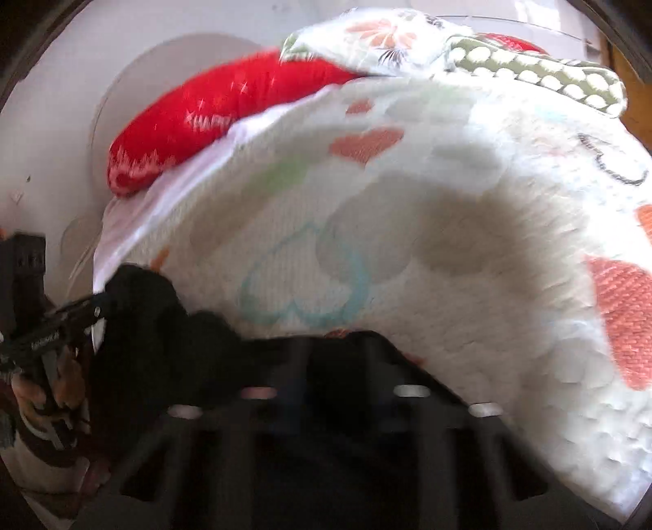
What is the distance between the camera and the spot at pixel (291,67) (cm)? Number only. 48.1
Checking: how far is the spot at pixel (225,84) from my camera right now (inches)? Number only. 19.6
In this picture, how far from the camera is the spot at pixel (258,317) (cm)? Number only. 16.8
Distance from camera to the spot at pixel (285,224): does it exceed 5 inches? Yes
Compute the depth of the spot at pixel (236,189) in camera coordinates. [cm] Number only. 28.4
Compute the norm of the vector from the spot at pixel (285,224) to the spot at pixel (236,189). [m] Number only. 0.121
